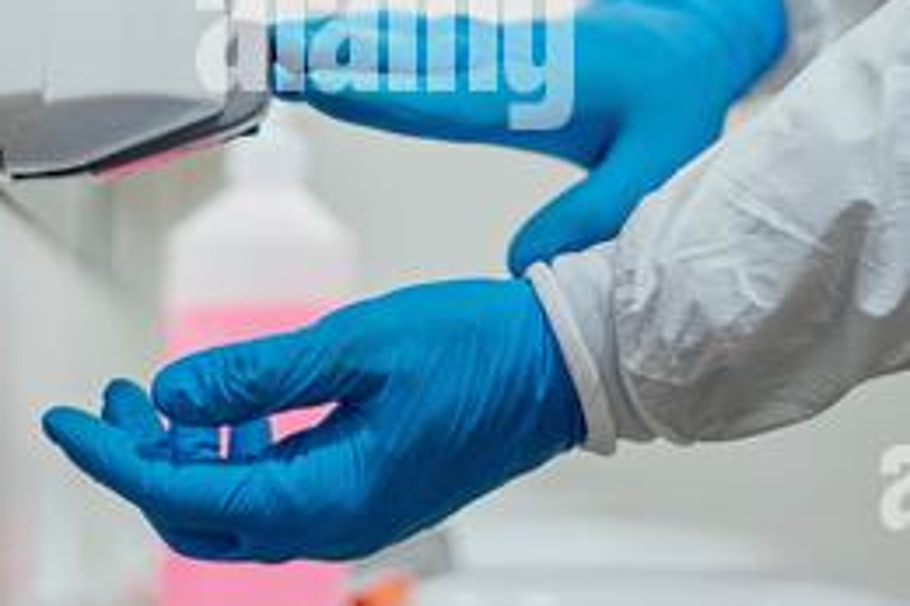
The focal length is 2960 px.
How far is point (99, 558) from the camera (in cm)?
135.2
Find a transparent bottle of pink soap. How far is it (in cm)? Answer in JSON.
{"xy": [236, 303], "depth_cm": 128.0}
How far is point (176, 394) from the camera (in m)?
0.912
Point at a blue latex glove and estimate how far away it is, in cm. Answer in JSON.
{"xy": [376, 439], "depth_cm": 92.0}
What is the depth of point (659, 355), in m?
0.913
